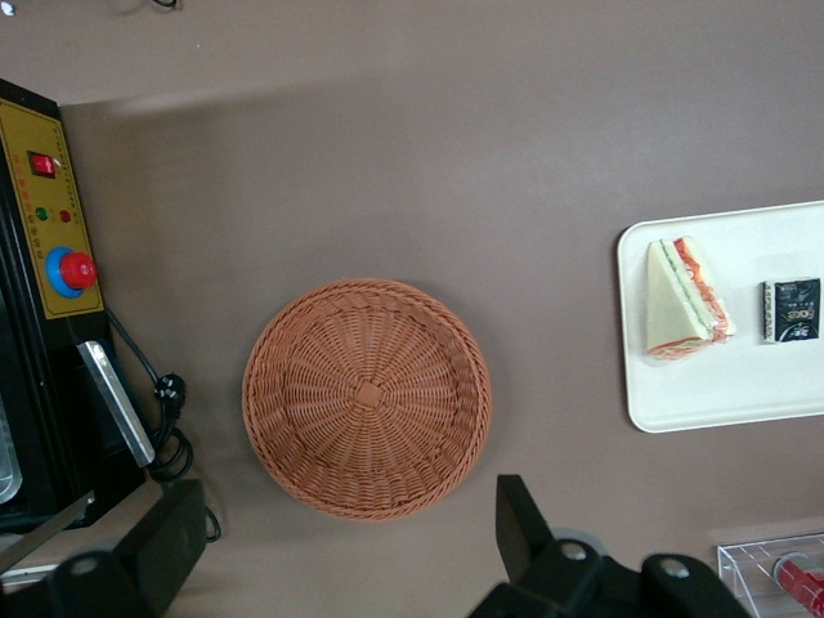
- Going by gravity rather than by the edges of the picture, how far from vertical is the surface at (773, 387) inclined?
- roughly 90°
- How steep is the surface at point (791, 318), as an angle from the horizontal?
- roughly 6°
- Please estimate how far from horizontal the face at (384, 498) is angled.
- roughly 48°
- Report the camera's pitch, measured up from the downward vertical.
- roughly 6°
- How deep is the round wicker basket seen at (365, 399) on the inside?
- roughly 4.4 cm
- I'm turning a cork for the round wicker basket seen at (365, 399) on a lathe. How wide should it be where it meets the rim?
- roughly 27.4 cm
